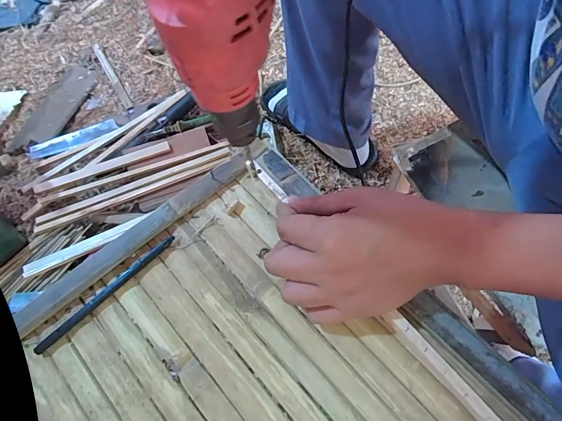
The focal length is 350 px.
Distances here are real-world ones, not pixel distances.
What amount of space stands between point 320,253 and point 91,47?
0.98 metres

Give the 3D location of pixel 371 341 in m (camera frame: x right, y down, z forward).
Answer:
(0.071, 0.103, 0.277)

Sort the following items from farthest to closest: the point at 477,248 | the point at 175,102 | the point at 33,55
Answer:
1. the point at 33,55
2. the point at 175,102
3. the point at 477,248

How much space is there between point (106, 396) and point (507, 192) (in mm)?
530

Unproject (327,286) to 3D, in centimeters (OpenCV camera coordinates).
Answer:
(3.3, 5.3, 24.7)

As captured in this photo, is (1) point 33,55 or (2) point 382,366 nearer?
(2) point 382,366

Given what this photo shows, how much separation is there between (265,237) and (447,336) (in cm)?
16.4

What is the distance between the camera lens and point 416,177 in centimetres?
51.9

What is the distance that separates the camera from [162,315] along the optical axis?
0.967 ft

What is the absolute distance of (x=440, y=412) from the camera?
253 mm

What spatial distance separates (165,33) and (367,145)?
1.870 feet

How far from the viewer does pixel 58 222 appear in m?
0.68

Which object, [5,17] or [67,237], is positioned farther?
[5,17]

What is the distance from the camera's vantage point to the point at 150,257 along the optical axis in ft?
1.01

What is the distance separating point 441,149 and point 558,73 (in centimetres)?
26.7

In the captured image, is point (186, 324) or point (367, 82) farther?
point (367, 82)

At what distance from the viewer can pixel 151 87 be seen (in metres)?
0.89

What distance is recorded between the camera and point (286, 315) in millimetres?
289

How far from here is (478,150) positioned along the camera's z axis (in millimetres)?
517

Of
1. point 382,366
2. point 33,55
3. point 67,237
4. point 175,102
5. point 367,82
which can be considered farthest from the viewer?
point 33,55

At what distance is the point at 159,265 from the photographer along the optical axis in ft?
1.01

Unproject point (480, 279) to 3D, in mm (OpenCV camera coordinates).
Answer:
(136, 47, 241)

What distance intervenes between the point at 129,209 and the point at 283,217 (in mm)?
560
